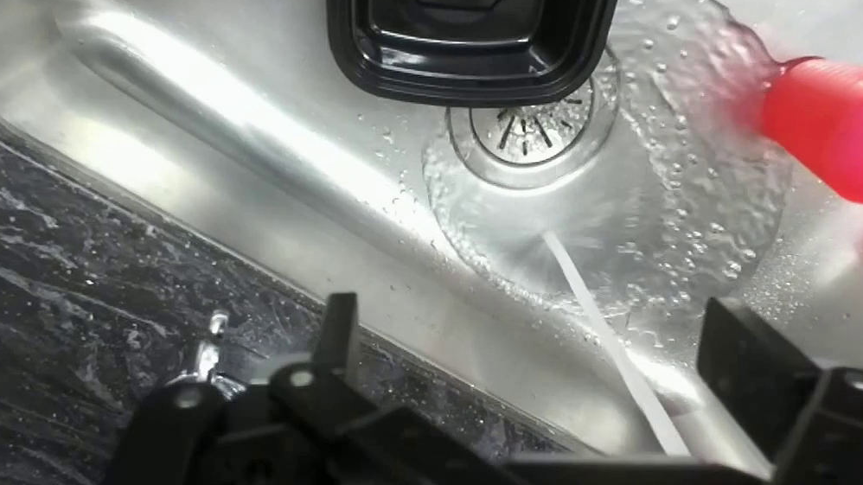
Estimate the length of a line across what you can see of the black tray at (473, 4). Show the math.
Physical size ≈ 14.7 cm
Edges: (329, 16), (610, 16)
Size in the image = 610 - 329 = 281 px
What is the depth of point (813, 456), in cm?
8.9
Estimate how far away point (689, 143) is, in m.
0.435
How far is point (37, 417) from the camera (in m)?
0.300
